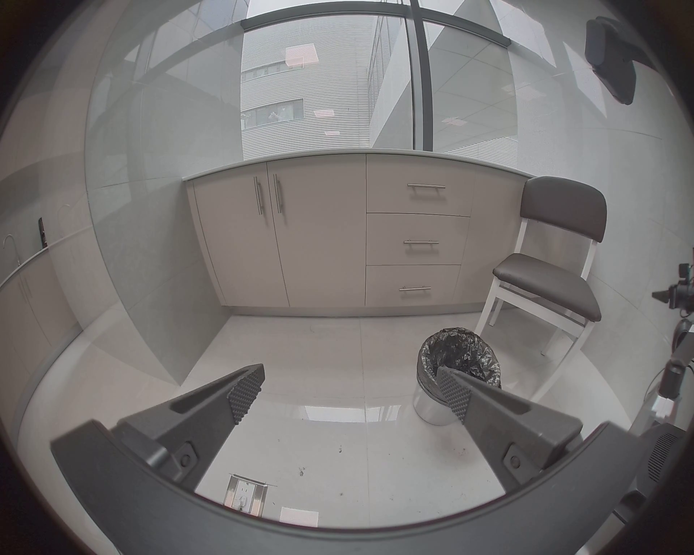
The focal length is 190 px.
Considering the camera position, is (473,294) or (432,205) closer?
(432,205)

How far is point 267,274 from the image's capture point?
0.83 meters

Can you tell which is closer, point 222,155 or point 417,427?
point 417,427

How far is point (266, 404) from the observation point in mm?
564

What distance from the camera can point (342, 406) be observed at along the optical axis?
0.57 meters

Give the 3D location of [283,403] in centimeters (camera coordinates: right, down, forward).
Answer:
(-22.6, 45.0, 57.3)

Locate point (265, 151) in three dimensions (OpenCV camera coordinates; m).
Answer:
(-0.537, -0.834, 1.032)

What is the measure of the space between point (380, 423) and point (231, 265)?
0.90 m

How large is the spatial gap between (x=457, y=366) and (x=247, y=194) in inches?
38.60

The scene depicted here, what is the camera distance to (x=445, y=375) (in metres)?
0.09

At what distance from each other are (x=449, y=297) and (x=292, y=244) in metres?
0.79

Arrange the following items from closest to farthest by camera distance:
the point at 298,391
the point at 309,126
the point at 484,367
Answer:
the point at 484,367 < the point at 298,391 < the point at 309,126

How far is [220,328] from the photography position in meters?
0.91

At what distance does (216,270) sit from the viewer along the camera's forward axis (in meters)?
0.82

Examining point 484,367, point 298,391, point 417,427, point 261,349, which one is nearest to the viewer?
point 484,367

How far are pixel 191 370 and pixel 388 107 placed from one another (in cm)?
174.0

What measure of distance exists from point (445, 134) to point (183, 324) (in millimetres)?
1719

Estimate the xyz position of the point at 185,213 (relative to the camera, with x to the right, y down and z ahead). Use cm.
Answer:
(-71.3, -28.5, 64.2)

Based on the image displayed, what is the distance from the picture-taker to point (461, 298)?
87.1cm

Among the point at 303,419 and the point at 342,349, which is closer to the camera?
the point at 303,419

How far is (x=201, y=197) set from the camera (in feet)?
2.14

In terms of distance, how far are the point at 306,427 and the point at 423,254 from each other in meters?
0.79

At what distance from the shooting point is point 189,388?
1.862ft
